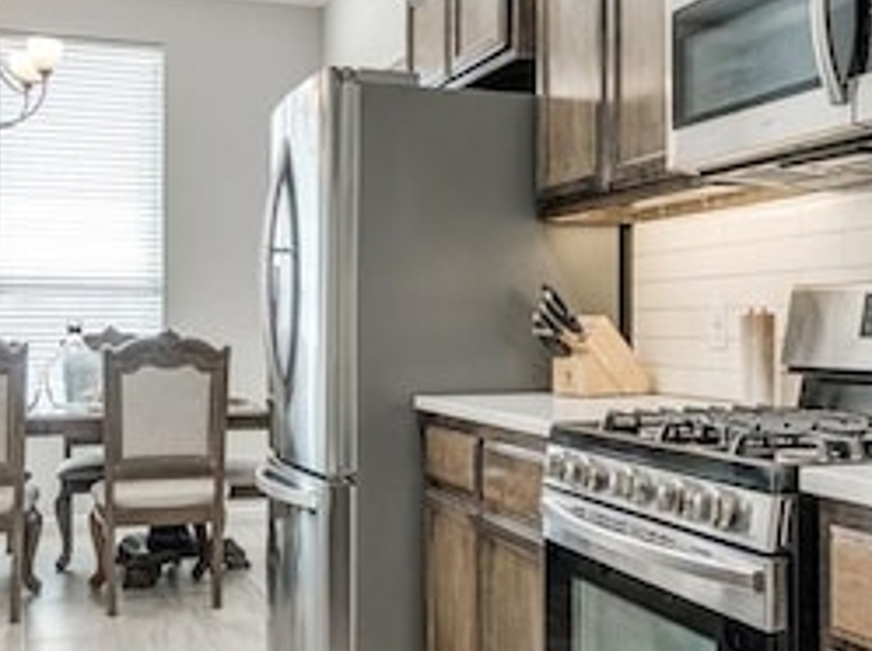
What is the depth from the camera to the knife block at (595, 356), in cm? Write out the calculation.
Opposite edges: (551, 373), (649, 373)
Real size across the view ≈ 26.3 cm
Size in pixels = 649 - 551 = 98 px
Focal length ≈ 1240 px
Distance = focal length * real size / size in pixels = 1240 * 26.3 / 98 = 332.8 cm
